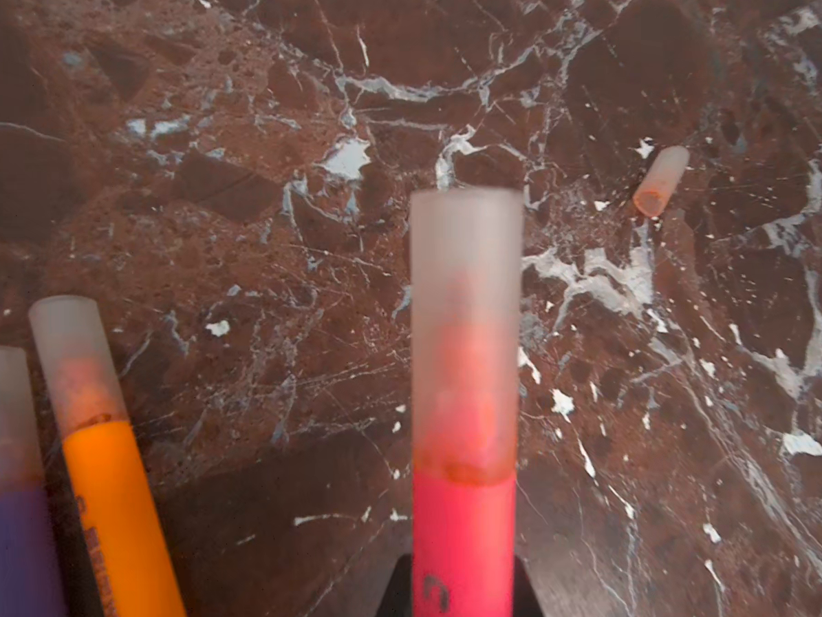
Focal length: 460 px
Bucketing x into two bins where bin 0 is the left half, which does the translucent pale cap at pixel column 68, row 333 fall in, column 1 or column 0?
column 0

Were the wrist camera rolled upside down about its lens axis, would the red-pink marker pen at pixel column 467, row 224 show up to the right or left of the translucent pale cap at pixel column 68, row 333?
left

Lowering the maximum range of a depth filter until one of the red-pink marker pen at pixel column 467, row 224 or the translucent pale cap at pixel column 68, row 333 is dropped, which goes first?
the translucent pale cap

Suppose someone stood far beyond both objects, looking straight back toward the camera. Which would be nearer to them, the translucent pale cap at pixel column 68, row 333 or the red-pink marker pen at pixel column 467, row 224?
the translucent pale cap

